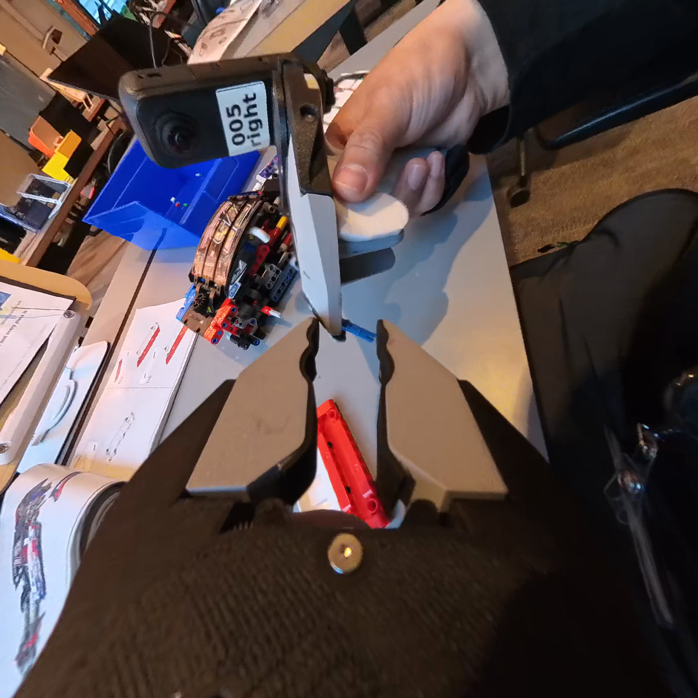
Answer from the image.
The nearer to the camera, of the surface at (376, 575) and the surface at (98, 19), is the surface at (376, 575).
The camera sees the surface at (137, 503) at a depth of 61 mm.
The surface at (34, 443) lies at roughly 484 mm from the camera.
